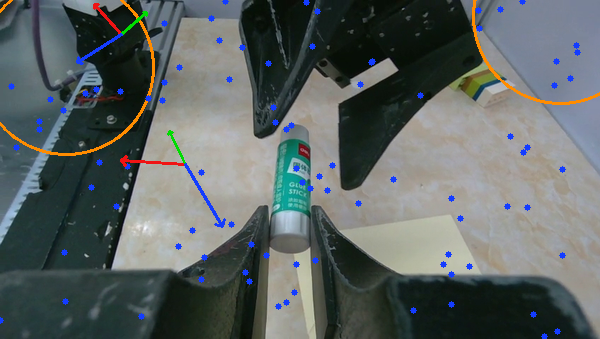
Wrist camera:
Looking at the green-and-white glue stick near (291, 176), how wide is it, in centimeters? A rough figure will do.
2 cm
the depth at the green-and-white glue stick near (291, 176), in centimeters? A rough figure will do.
15 cm
